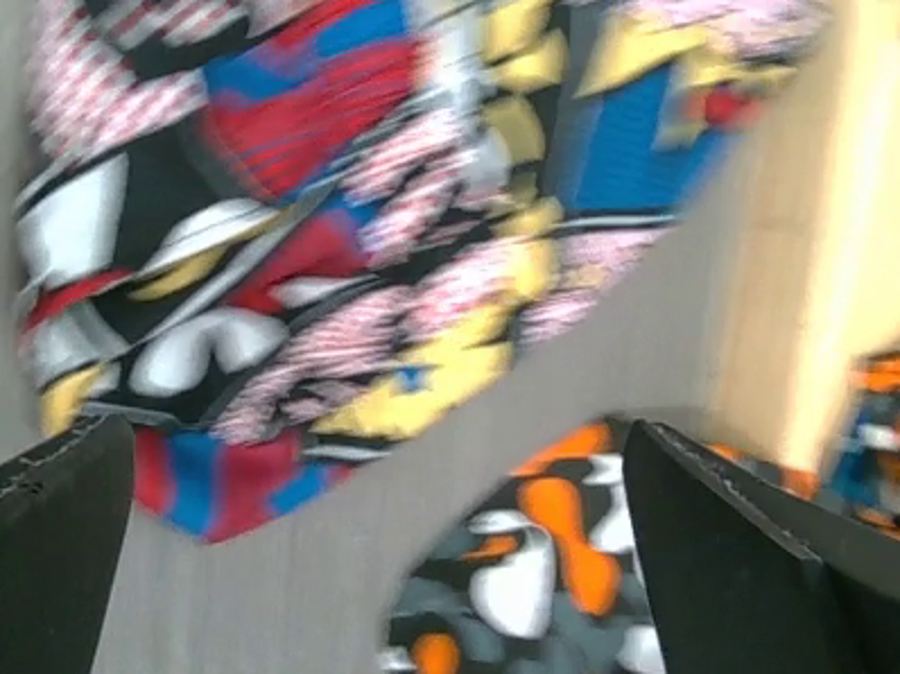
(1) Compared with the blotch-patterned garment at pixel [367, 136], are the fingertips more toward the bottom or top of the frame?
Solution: bottom
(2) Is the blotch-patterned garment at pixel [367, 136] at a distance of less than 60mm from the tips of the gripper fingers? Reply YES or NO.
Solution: NO
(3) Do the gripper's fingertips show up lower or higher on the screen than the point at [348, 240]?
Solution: lower
